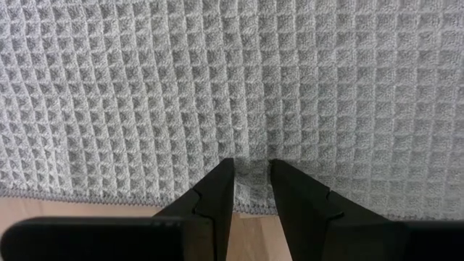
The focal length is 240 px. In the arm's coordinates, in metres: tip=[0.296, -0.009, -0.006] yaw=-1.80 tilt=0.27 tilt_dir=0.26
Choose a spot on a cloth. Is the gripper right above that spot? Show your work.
Cloth: at (155, 87)
Where the gripper would land: (255, 173)
Error right in the image ≈ -0.044 m
Error up in the image ≈ 0.040 m
Image right, in the arm's axes = (cos(yaw), sin(yaw)) = (cos(-1.80), sin(-1.80)) = (-0.227, -0.974)
Image up, in the arm's axes = (-sin(yaw), cos(yaw)) = (0.974, -0.227)
Move = error right * image right + error up * image up = -0.044 * (-0.227, -0.974) + 0.040 * (0.974, -0.227) = (0.049, 0.034) m
New position = tip + move = (0.296, -0.009) + (0.049, 0.034) = (0.345, 0.025) m
Length of the move = sqrt(0.049^2 + 0.034^2) = 0.060 m
Lined up (within 0.02 m)? 0.060 >= 0.02, so no
